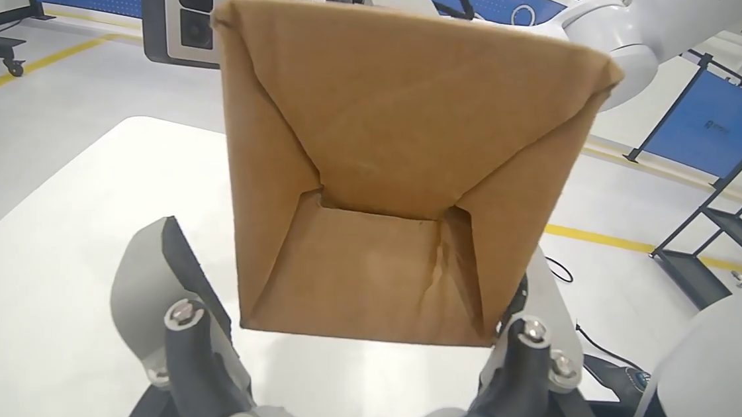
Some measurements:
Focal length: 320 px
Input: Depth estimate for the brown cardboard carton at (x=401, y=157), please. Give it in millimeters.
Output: 82 mm
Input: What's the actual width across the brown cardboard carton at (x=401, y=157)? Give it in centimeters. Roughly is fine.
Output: 8 cm
